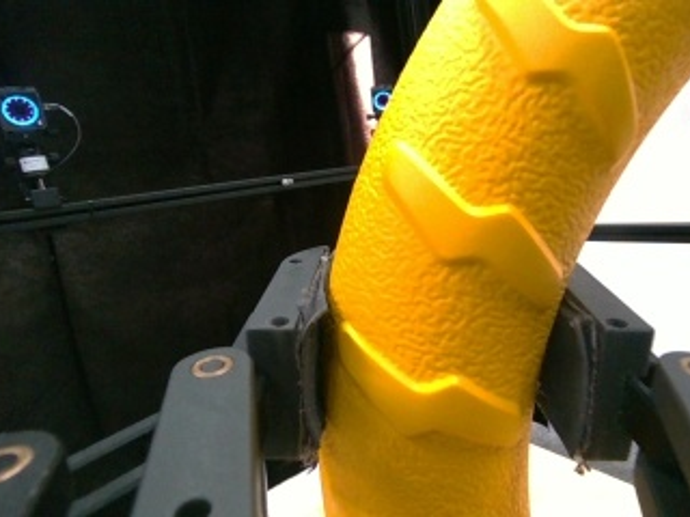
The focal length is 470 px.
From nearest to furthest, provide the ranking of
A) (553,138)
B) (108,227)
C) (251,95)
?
(553,138) < (108,227) < (251,95)

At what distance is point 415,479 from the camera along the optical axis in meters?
0.08

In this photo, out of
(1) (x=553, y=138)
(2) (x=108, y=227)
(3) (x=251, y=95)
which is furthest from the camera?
(3) (x=251, y=95)

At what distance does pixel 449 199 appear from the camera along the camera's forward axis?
6.4 cm

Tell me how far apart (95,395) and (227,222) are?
0.50m

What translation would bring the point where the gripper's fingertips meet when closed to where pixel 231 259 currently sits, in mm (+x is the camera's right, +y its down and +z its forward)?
(-308, -4, 1134)

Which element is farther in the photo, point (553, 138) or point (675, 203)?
point (675, 203)

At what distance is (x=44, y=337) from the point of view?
41.67 inches

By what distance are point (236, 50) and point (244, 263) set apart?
542 mm

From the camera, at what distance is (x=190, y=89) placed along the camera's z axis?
45.69 inches

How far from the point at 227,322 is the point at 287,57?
0.73 m

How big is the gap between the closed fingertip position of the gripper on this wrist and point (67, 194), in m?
1.12

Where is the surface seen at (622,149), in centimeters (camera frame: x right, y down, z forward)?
(3.9, -1.5, 6.2)

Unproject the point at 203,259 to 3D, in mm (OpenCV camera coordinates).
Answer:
(-349, 3, 1207)

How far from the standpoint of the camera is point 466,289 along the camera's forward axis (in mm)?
67

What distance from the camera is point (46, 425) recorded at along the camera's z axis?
106.6cm

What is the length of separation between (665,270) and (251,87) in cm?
130.4

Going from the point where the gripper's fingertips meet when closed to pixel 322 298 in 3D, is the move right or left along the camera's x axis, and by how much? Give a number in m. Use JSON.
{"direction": "left", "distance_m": 0.023}

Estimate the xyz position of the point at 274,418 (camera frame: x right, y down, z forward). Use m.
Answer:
(-0.011, 0.026, 0.077)

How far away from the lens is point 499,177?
63 mm

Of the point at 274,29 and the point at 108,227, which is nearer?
the point at 108,227

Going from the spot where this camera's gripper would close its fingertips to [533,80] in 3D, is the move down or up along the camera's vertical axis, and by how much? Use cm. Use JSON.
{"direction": "up", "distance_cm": 2.9}

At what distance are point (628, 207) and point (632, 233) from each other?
41.9 cm

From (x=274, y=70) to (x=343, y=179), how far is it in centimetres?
34.0

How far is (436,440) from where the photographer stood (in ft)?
0.24

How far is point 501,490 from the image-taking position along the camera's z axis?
0.259 feet

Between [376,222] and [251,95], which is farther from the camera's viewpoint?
[251,95]
